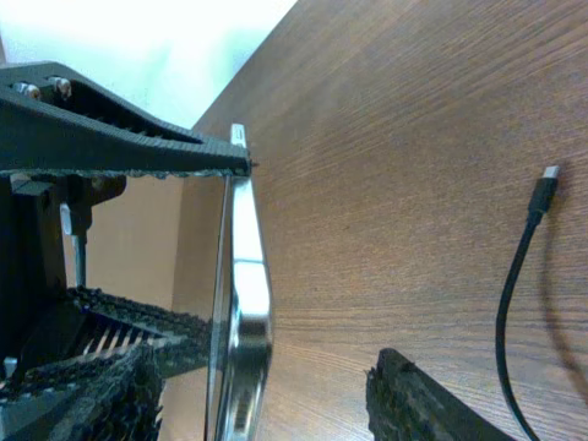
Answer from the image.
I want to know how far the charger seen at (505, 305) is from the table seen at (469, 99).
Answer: around 0.137 m
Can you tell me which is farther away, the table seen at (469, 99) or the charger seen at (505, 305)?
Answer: the table
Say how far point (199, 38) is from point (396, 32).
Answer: around 0.363 m
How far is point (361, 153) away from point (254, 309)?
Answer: around 0.317 m
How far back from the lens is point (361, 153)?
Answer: around 0.363 m
